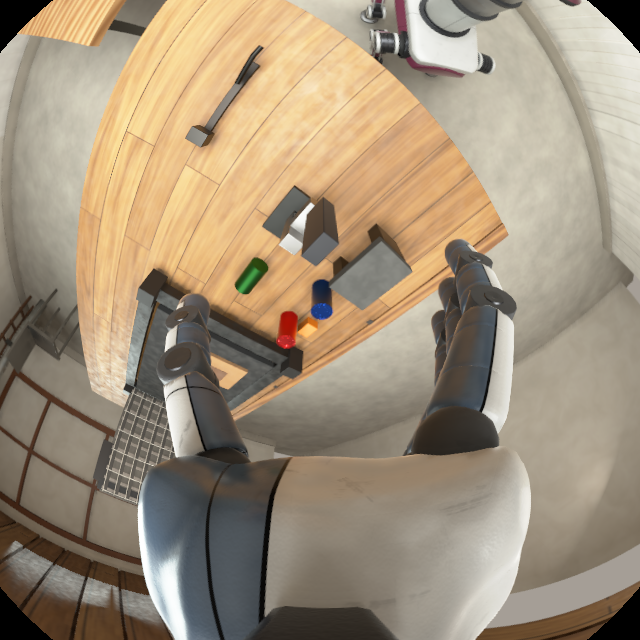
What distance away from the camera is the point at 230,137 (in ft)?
1.713

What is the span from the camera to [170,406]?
72mm

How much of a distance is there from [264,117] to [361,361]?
2.337 metres

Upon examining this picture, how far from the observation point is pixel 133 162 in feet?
1.714

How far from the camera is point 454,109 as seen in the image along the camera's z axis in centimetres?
91.9

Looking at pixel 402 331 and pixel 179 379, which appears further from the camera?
pixel 402 331

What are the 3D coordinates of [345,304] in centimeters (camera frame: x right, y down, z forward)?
(9.7, -5.9, 95.4)

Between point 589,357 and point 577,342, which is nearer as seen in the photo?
point 589,357

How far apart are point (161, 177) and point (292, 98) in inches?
17.76

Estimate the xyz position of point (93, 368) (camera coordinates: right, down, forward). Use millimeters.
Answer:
(-1830, 392, 1420)

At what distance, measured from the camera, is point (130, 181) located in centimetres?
56.5

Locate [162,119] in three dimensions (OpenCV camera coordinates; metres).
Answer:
(-0.445, -0.566, 0.448)

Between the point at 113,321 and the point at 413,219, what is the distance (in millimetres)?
1470

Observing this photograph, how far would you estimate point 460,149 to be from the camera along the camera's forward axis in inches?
42.98

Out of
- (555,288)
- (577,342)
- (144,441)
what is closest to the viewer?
(144,441)

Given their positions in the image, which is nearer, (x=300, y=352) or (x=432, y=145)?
(x=432, y=145)

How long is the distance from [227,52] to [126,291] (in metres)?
1.003

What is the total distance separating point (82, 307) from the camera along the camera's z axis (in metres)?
0.953

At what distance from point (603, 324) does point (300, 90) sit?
12.911 feet

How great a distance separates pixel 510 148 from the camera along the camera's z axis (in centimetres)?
100.8

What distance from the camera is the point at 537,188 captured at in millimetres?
1152

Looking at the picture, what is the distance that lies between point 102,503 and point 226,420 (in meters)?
4.265

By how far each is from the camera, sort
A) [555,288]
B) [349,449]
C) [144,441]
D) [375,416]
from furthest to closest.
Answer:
1. [349,449]
2. [375,416]
3. [555,288]
4. [144,441]
